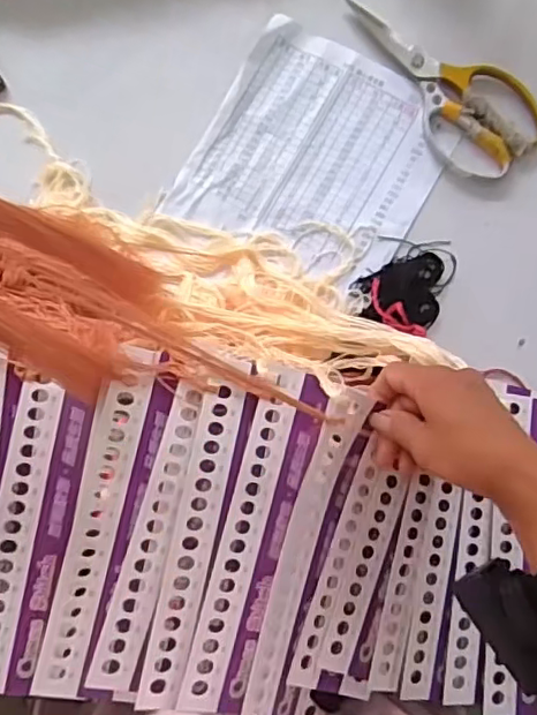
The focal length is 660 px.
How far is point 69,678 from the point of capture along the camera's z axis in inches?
18.51

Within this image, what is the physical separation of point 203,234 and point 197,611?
1.026 feet

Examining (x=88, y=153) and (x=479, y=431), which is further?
(x=88, y=153)

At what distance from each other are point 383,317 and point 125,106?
12.58 inches

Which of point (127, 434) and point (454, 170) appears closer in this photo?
point (127, 434)

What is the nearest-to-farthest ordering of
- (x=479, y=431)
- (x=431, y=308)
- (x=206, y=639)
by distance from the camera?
(x=479, y=431) → (x=206, y=639) → (x=431, y=308)

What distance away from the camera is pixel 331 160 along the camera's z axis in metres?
0.594

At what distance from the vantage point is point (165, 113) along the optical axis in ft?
2.049

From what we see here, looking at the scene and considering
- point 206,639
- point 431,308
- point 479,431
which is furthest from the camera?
point 431,308

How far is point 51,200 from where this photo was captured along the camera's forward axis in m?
0.611

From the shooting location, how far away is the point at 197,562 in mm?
476

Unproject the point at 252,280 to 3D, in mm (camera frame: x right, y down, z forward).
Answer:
(-13, -68, 580)

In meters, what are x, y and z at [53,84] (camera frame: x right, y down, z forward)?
(-0.204, -0.260, 0.634)

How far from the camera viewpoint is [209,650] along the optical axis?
1.539 feet

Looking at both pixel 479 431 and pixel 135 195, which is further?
pixel 135 195

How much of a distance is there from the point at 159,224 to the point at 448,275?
0.263 meters

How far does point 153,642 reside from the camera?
0.463 m

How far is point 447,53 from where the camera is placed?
0.587 metres

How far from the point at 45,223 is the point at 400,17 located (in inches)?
15.34

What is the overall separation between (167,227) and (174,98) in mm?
130

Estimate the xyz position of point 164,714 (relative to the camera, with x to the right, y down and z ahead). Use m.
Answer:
(-0.069, 0.239, 0.462)

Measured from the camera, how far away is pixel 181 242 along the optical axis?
599 millimetres

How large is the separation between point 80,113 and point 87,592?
42.4cm
